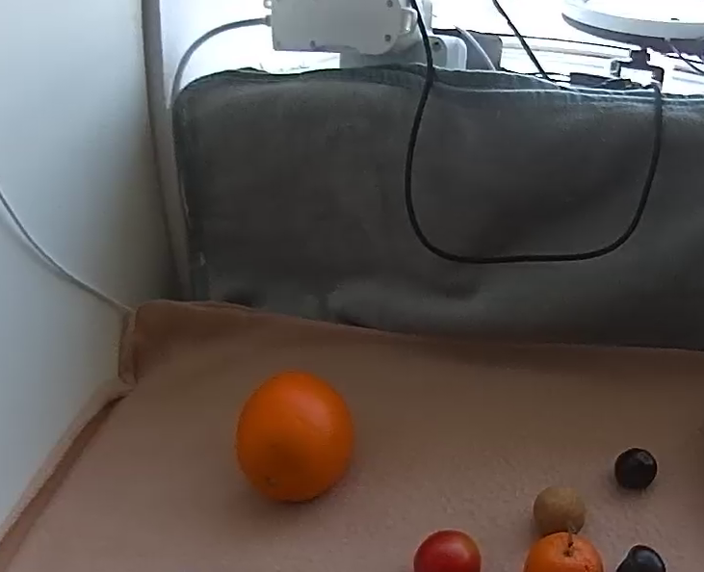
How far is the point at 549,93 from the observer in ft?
1.133

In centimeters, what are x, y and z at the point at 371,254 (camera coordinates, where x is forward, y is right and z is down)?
(43.2, 1.4, -2.3)

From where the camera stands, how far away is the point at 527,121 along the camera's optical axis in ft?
1.142

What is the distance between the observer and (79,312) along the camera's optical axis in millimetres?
376

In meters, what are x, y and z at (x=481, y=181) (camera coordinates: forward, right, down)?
(0.371, 0.080, -0.069)

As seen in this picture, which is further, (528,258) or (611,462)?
(528,258)

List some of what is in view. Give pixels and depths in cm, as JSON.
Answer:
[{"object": "big orange", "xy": [295, 434], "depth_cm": 29.3}]

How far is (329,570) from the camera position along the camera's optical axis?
0.863 ft

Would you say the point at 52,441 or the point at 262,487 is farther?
the point at 52,441

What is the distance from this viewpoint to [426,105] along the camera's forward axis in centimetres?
36.1

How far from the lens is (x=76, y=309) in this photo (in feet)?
1.226

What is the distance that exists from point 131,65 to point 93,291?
166 millimetres

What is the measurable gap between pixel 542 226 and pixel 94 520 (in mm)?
333

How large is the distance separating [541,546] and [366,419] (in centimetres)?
15.3

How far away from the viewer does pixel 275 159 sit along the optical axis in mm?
420

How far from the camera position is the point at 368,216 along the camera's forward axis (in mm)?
417

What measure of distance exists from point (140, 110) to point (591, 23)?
47.3cm

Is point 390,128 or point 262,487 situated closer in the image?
point 262,487
